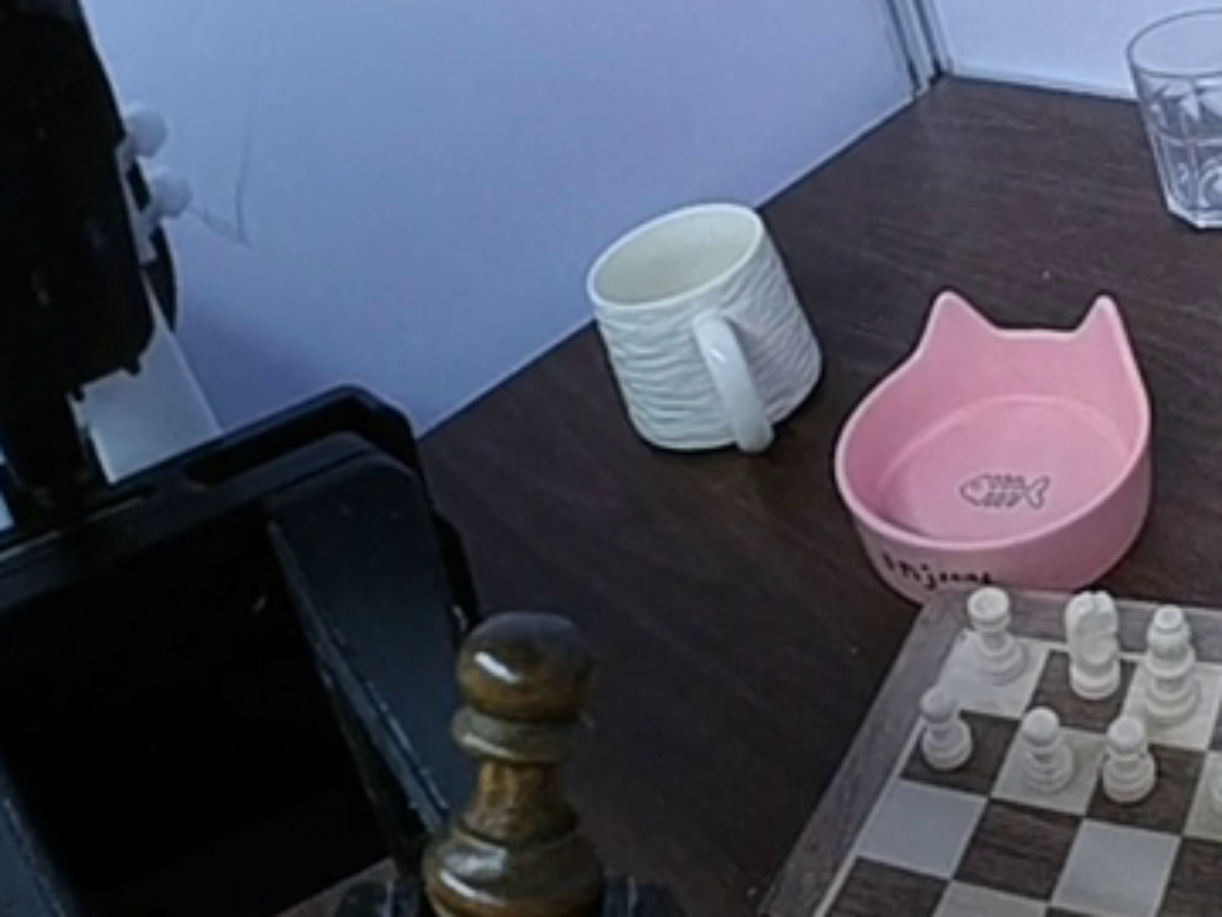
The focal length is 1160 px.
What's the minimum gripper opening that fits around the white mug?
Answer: 0.092 m
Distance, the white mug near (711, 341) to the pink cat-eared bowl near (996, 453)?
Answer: 0.132 m
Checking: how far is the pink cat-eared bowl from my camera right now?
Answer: 0.444 m
